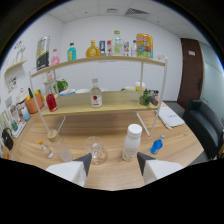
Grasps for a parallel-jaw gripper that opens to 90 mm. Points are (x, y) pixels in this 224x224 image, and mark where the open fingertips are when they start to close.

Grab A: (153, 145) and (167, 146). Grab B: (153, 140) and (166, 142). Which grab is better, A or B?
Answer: B

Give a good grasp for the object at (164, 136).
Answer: [[155, 138], [164, 143]]

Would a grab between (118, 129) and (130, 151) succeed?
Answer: No

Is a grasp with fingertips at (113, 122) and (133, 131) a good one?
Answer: No

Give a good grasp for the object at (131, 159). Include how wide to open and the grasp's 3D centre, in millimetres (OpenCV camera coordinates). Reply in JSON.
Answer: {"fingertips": [[122, 135], [144, 139]], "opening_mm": 62, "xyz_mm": [60, 69, 233]}

